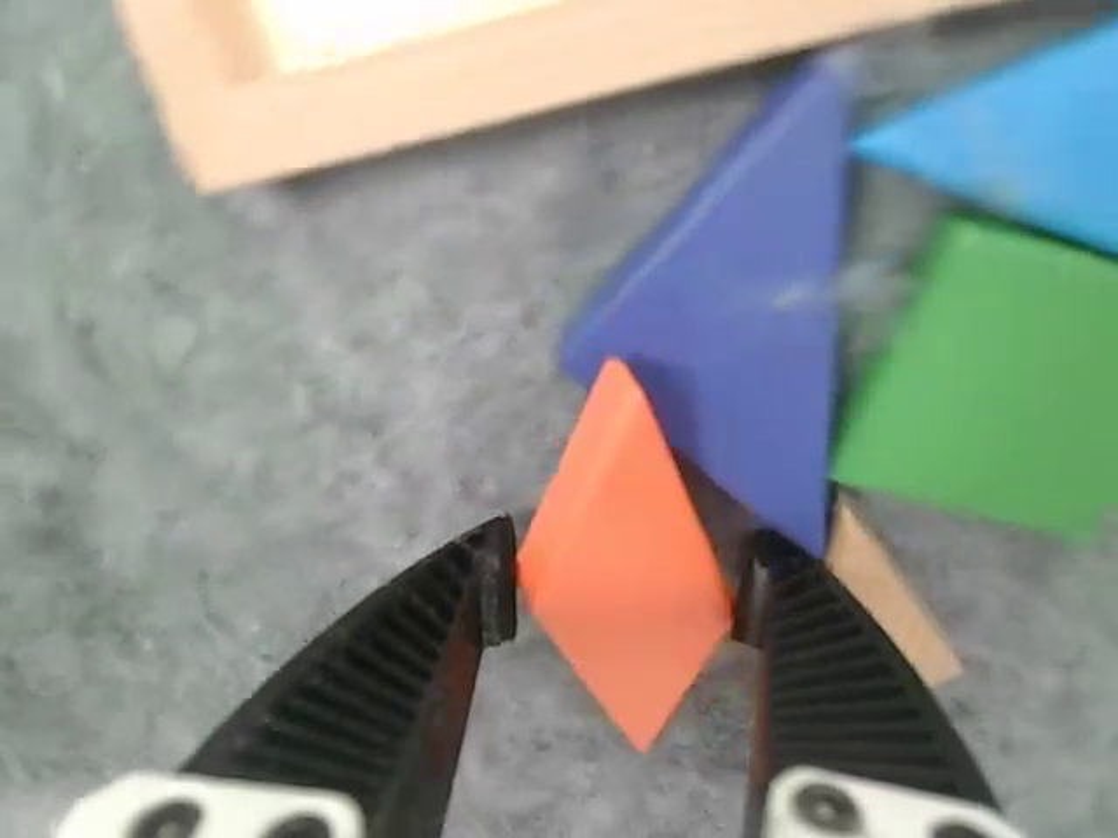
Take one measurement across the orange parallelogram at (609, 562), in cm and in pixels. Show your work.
Real size ≈ 2.6 cm
Edges: (526, 599), (700, 523)
Size in pixels = √((700 − 526)² + (599 − 523)²) = 190 px
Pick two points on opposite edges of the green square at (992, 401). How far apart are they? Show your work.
Real size ≈ 3.5 cm
Edges: (966, 508), (1033, 235)
Size in pixels = √((1033 − 966)² + (508 − 235)²) = 281 px
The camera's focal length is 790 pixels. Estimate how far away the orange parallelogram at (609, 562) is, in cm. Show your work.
Depth = focal length × real size ÷ size in pixels = 790 × 2.6 ÷ 190 = 10.8 cm
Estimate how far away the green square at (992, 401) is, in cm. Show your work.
Depth = focal length × real size ÷ size in pixels = 790 × 3.5 ÷ 281 = 9.8 cm
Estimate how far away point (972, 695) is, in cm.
12.8
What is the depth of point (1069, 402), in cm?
9.5
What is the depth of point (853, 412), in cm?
10.2
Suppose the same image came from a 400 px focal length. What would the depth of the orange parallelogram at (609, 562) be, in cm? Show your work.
Depth = focal length × real size ÷ size in pixels = 400 × 2.6 ÷ 190 = 5.5 cm
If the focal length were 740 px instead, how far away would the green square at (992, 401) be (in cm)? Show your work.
Depth = focal length × real size ÷ size in pixels = 740 × 3.5 ÷ 281 = 9.2 cm
